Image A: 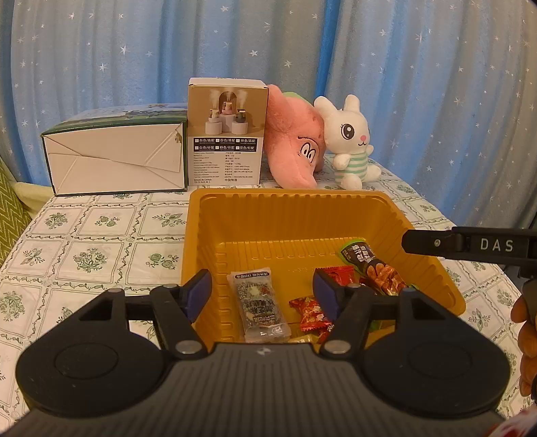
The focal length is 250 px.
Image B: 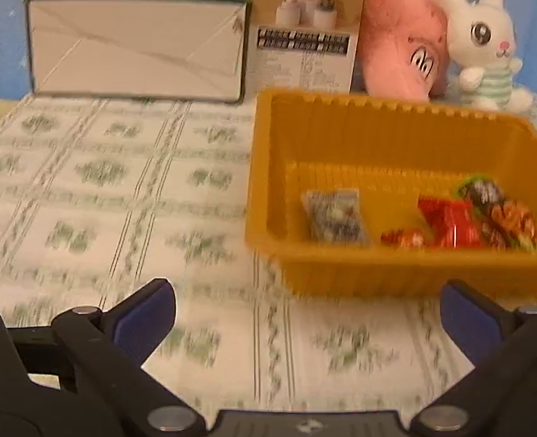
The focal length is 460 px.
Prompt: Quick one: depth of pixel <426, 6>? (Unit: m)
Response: 0.532

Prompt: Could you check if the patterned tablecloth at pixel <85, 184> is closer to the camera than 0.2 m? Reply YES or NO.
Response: NO

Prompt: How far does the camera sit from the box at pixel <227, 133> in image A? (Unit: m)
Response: 0.410

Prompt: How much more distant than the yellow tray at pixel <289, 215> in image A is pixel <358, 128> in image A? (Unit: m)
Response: 0.115

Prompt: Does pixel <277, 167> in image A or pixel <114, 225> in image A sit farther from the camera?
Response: pixel <277, 167> in image A

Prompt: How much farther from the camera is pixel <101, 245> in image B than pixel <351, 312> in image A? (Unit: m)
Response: 0.255

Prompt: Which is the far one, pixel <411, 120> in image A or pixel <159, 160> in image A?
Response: pixel <411, 120> in image A

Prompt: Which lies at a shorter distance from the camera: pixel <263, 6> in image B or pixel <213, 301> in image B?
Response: pixel <213, 301> in image B

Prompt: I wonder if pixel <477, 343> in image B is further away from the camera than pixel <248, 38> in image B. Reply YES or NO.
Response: NO

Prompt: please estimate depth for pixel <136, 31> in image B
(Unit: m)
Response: 0.493

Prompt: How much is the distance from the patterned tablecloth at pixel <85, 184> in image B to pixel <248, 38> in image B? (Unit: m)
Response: 0.262

